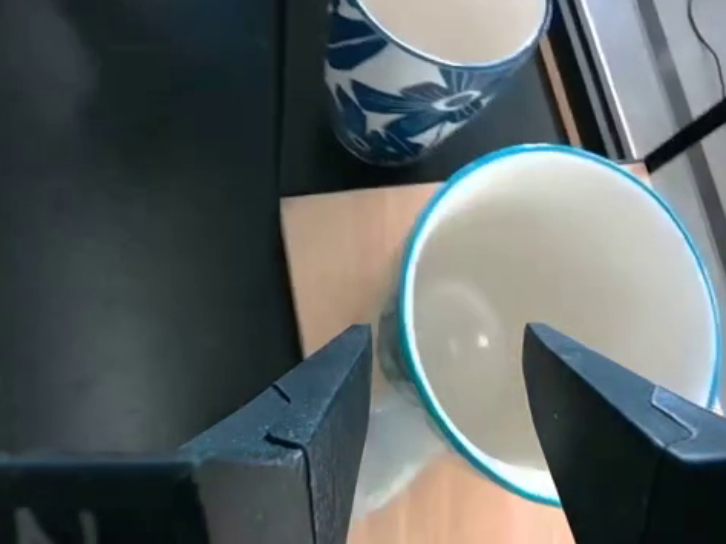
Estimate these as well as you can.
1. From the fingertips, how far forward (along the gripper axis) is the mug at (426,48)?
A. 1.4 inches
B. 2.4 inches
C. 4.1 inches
C. 4.1 inches
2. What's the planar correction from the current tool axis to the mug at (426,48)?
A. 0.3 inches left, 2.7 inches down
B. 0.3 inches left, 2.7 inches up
B. 0.3 inches left, 2.7 inches up
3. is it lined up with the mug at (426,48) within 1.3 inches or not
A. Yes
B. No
B. No
